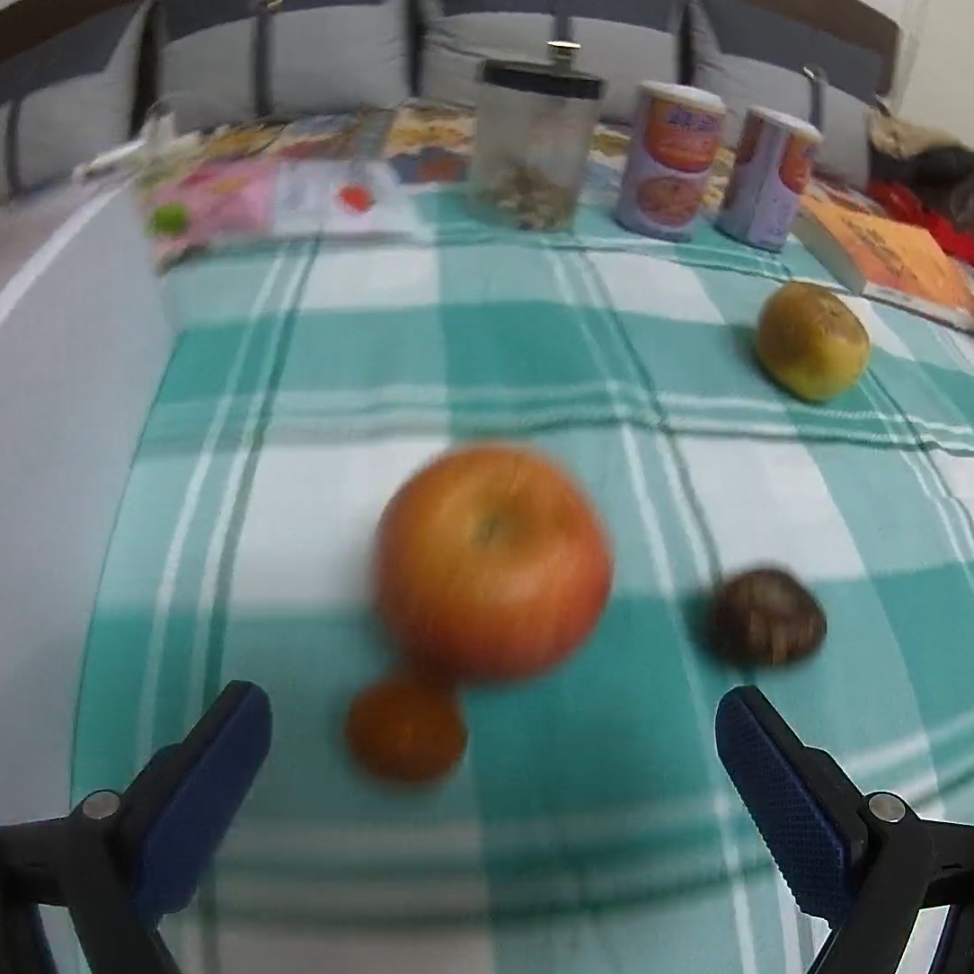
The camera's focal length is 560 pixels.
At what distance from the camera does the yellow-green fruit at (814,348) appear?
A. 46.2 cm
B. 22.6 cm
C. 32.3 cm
B.

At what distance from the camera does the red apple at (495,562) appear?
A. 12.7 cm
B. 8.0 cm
A.

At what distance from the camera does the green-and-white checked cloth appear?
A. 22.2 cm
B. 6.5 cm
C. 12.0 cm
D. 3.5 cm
C.

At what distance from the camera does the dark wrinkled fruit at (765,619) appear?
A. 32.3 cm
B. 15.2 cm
B.

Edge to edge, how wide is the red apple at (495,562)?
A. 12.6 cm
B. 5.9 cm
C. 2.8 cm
B.

